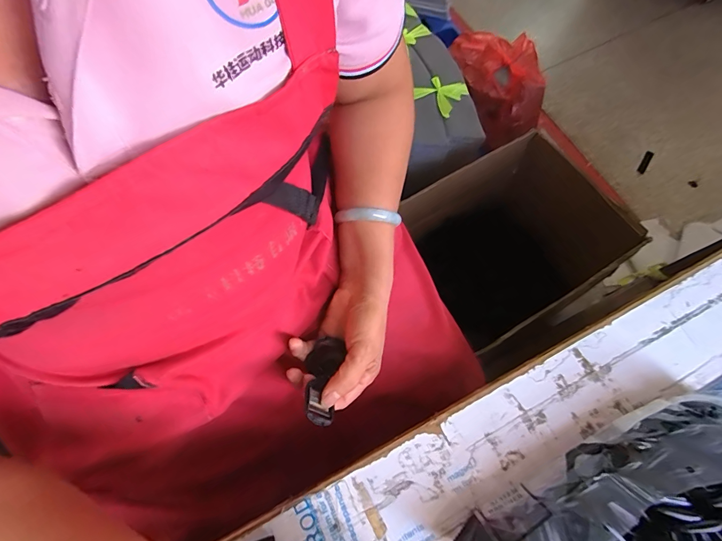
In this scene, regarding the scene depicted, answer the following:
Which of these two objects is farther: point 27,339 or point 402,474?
point 402,474

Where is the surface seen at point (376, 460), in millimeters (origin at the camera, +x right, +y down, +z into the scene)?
(13, 169, 327)

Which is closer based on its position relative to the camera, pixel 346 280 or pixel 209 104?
pixel 209 104

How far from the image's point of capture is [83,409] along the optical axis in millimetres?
343

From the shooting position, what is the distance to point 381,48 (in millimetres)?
276

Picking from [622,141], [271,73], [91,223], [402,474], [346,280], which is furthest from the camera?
[622,141]

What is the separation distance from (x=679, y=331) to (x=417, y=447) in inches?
11.07

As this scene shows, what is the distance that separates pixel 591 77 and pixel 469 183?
0.812 meters

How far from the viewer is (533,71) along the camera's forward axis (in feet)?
3.422

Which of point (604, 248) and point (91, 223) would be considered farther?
point (604, 248)

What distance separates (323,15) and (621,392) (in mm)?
392

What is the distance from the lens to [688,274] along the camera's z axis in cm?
38.0

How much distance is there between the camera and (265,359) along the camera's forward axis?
0.364 meters

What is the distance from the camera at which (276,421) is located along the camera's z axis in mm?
430

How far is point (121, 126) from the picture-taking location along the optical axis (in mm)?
179

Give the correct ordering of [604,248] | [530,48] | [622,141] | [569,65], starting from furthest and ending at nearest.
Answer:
[569,65] → [622,141] → [530,48] → [604,248]

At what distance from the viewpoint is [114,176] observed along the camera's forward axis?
0.184 meters

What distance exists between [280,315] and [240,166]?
16.6 centimetres

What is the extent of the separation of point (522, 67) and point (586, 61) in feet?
2.134

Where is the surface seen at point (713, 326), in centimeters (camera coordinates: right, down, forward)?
(34.6, 5.5, 36.3)

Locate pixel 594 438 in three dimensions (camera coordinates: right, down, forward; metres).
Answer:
(0.198, 0.143, 0.314)

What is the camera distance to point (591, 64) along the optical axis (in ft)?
4.622

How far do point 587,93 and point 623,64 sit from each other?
0.446 ft
